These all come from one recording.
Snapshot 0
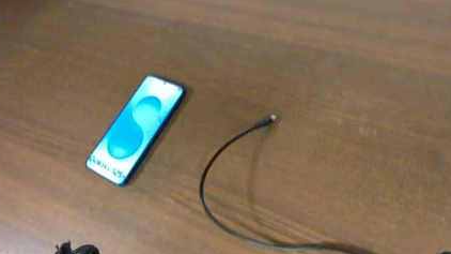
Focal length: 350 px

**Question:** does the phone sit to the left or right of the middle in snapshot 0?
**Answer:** left

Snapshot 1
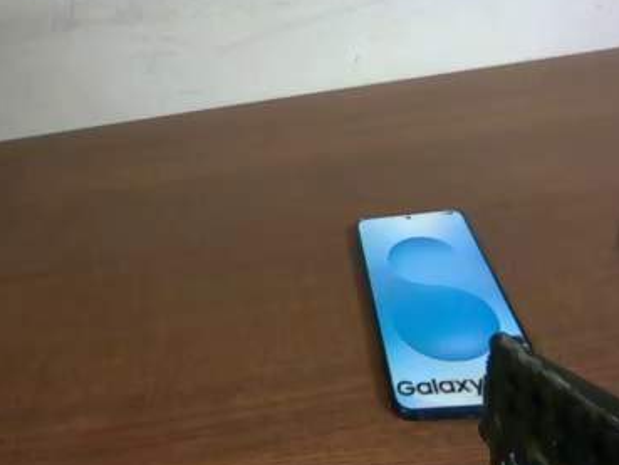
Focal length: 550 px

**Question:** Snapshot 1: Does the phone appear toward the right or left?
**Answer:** right

